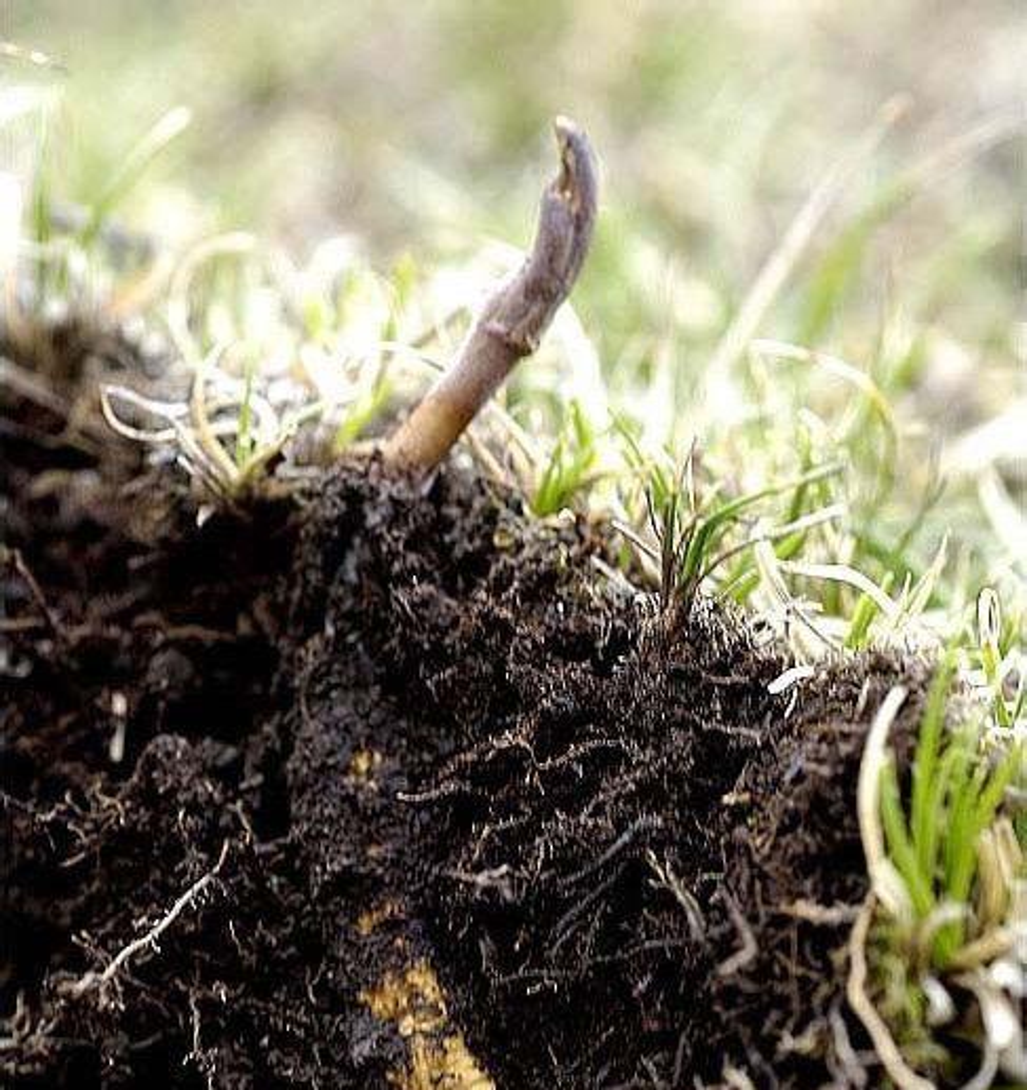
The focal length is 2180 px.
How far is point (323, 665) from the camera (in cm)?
18.0
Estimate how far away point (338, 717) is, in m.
0.18
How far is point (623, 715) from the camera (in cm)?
16.6
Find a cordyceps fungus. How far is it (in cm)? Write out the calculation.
Position in the image: (511, 313)
Opposite edges: (418, 473), (591, 148)
Size in the image = √((591 - 418)² + (473 - 148)²) = 368 px
Physical size ≈ 3.0 cm
Distance = focal length · physical size / size in the image = 2180 · 3.0 / 368 = 17.8 cm
